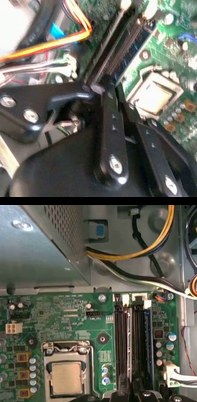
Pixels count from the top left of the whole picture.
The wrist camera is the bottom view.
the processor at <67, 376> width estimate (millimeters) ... 32
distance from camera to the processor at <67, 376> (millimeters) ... 182
